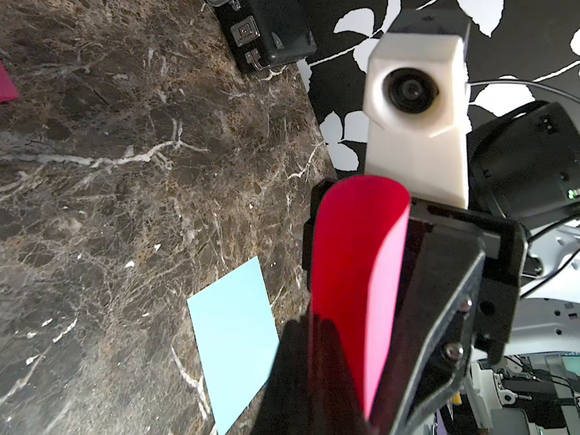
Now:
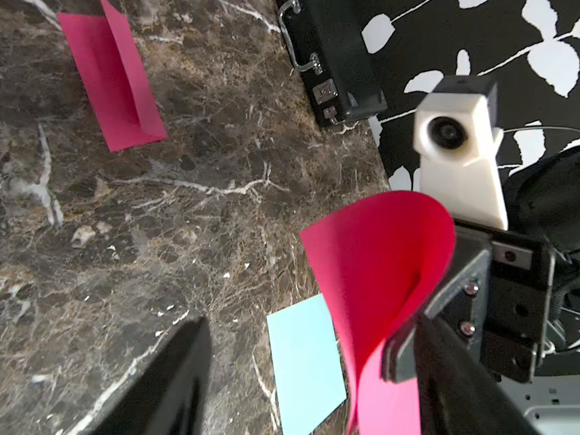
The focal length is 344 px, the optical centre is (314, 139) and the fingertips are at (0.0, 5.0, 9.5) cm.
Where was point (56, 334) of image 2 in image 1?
out of view
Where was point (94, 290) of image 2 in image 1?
out of view
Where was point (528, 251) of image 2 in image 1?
[496, 237]
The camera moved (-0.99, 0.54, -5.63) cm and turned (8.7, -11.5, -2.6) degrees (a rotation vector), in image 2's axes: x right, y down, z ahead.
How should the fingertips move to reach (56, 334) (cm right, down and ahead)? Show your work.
Same point in image 1: out of view, so can't triangulate
Estimated depth ≈ 21.9 cm
Right of the camera ≈ -16.5 cm
Down from the camera ≈ 11.7 cm
From the fingertips = (right, down, depth) − fingertips = (-16.5, 11.7, 21.9) − (0.0, 5.0, 9.5) = (-16.5, 6.7, 12.4) cm
Between the fingers? no
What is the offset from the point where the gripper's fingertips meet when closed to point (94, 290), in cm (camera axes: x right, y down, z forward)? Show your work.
Same point in image 1: out of view, so can't triangulate
Estimated depth ≈ 24.4 cm
Right of the camera ≈ -15.6 cm
Down from the camera ≈ 10.0 cm
From the fingertips = (right, down, depth) − fingertips = (-15.6, 10.0, 24.4) − (0.0, 5.0, 9.5) = (-15.6, 5.0, 14.9) cm
Between the fingers? no
